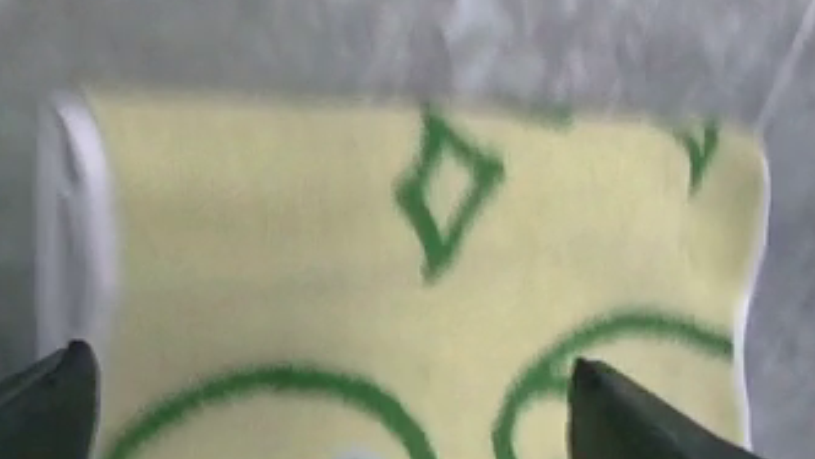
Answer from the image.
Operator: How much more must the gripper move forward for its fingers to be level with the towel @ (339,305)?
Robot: Approximately 6.7cm
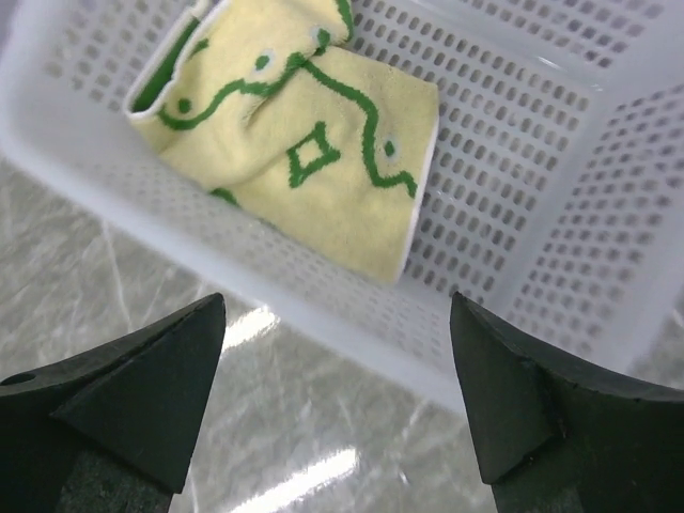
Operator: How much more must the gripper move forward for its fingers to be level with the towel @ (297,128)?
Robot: Approximately 14.6cm
